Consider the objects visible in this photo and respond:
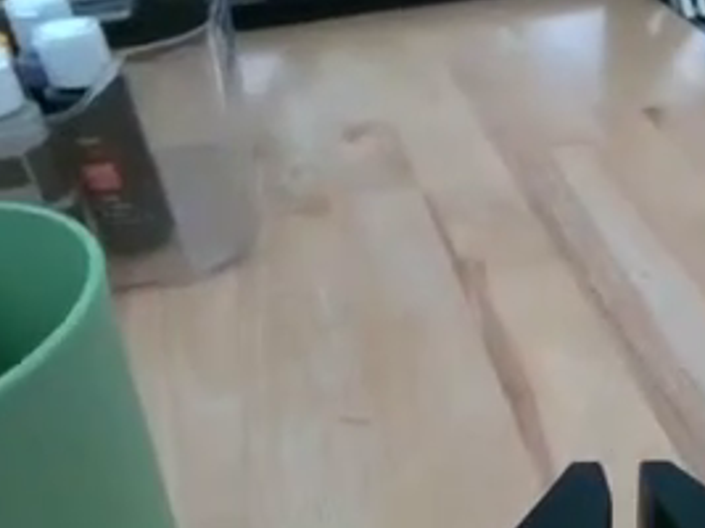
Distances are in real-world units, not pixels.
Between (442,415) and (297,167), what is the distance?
0.727ft

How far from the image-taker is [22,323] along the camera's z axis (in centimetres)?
21.7

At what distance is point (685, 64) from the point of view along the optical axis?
54.5cm

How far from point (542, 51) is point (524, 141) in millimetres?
139

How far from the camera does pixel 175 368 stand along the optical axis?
0.360 m

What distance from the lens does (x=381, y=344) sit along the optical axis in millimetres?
350

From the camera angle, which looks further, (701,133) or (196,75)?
(701,133)

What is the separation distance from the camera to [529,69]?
0.569m

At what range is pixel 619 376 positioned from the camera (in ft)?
1.012

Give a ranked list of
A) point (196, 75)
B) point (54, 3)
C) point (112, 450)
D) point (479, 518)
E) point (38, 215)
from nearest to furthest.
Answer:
point (112, 450)
point (38, 215)
point (479, 518)
point (196, 75)
point (54, 3)

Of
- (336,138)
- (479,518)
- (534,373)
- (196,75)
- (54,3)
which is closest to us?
(479,518)

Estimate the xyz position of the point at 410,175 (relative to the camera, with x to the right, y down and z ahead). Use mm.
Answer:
(33, -47, 469)

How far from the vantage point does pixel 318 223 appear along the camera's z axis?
439 millimetres

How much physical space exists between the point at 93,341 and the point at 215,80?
23.1 centimetres

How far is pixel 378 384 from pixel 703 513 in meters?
0.251

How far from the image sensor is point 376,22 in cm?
68.7

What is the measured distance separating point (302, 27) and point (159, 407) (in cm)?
42.4

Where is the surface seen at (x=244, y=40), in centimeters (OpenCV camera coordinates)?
(-7.5, -16.5, 68.5)

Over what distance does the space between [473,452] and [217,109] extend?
0.622ft

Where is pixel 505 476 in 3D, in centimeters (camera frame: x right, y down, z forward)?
(5.1, 7.1, 27.9)

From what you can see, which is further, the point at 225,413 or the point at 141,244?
the point at 141,244

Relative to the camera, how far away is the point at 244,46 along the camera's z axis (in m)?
0.674

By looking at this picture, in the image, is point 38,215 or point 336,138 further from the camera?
point 336,138
